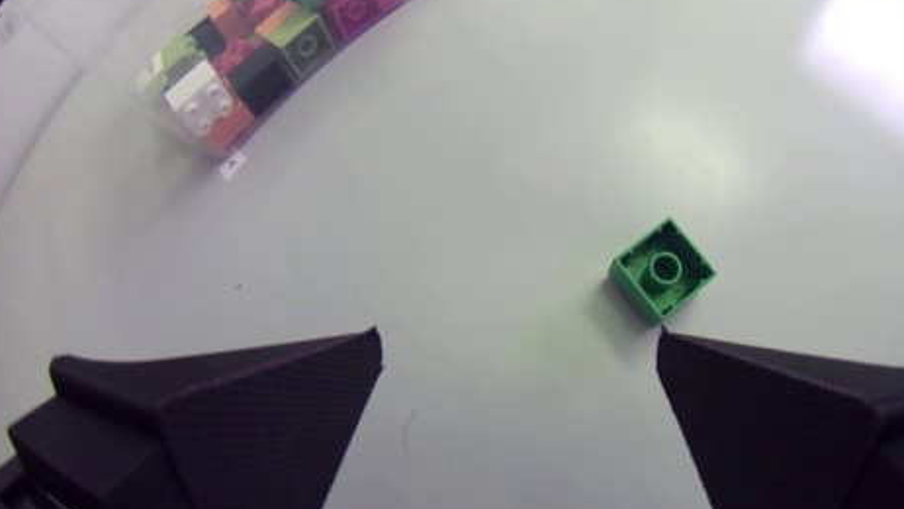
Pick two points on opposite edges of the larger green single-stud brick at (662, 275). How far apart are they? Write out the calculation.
Actual size: about 3.3 cm
Edges: (637, 243), (685, 303)
Size in the image = sqrt((685 - 637)^2 + (303 - 243)^2) = 77 px
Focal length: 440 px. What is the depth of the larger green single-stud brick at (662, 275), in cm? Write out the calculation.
Depth = focal length * actual size / size in the image = 440 * 3.3 / 77 = 18.9 cm
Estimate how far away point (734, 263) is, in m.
0.190
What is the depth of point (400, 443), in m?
0.170
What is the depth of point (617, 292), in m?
0.189
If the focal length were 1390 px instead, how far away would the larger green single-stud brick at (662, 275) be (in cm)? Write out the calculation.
Depth = focal length * actual size / size in the image = 1390 * 3.3 / 77 = 59.6 cm
